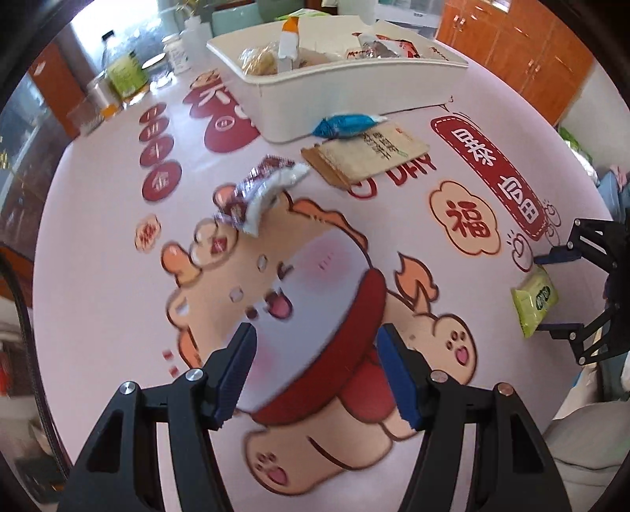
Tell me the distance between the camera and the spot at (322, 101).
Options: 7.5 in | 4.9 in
7.5 in
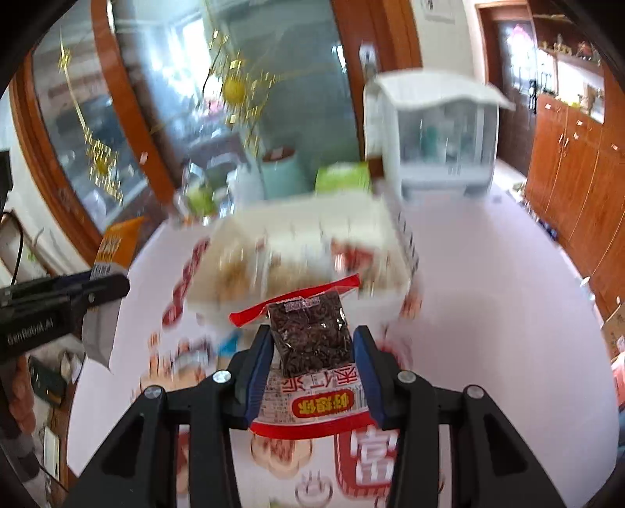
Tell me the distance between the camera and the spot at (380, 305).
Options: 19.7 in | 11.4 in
11.4 in
